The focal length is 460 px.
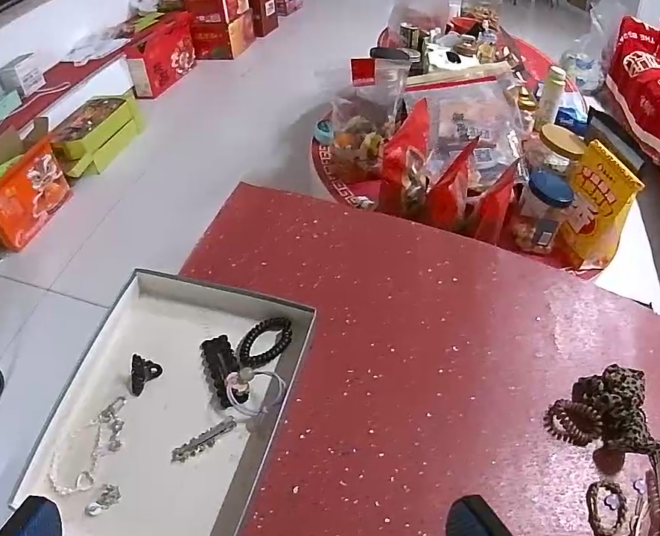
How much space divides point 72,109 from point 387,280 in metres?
1.706

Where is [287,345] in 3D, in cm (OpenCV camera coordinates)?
(-4.3, 7.7, 45.4)

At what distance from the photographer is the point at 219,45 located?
2285mm

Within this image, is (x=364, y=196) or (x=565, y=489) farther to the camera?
(x=364, y=196)

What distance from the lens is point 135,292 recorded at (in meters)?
0.483

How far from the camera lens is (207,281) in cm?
47.4

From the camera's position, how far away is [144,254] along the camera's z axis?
131.3cm

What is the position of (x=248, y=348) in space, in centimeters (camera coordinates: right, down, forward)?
(-8.1, 8.0, 44.6)

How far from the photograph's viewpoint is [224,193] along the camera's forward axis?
1.511 m

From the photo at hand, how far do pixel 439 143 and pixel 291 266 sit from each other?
532 mm

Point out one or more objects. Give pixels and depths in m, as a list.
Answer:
- silver barrette [202, 441]: 0.380 m
- red table [414, 347]: 0.470 m
- shallow grey tray [258, 451]: 0.381 m

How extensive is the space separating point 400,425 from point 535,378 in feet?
0.549

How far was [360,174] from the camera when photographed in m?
0.949

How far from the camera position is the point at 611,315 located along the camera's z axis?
522 millimetres

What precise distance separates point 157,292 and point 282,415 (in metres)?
0.216

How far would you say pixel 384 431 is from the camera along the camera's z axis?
405 millimetres

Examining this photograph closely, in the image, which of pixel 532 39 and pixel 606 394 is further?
pixel 532 39

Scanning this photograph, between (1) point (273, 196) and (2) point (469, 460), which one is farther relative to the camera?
(1) point (273, 196)
